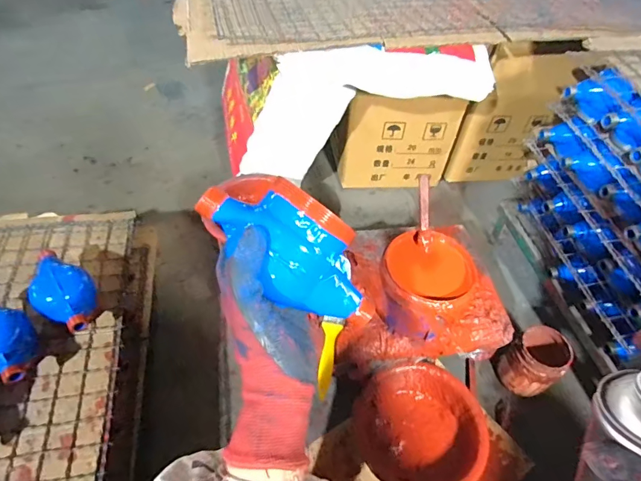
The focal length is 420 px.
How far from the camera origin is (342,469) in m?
0.720

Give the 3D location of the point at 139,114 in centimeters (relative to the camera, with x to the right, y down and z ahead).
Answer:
(-58.3, -40.6, 136.1)

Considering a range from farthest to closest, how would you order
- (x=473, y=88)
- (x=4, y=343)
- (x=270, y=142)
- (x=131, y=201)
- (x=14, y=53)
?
(x=14, y=53)
(x=131, y=201)
(x=270, y=142)
(x=473, y=88)
(x=4, y=343)

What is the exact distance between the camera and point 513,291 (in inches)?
39.24

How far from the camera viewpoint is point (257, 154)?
3.345 feet

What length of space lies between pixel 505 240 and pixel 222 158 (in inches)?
32.65

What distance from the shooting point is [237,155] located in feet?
3.642

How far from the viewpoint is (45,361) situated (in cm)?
62.1

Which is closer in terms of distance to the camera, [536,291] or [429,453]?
[429,453]

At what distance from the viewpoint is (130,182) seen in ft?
3.859

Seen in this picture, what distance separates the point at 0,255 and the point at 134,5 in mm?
1628

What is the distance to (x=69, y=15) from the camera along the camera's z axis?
1.822 metres

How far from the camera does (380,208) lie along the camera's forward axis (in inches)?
46.61

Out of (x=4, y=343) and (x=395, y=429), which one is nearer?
(x=4, y=343)

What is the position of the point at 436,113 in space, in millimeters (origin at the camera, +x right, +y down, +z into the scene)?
(290, -316, 1026)

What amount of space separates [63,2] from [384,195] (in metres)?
1.712

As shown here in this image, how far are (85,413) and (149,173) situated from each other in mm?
772

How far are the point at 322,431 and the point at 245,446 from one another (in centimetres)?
53.7

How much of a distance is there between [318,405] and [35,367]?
1.489 feet

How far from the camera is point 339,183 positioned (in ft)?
3.970

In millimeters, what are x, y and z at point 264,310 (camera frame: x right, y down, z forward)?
(-37, 46, 278)

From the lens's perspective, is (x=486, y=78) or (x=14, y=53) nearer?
(x=486, y=78)

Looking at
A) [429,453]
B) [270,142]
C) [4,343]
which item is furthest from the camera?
[270,142]
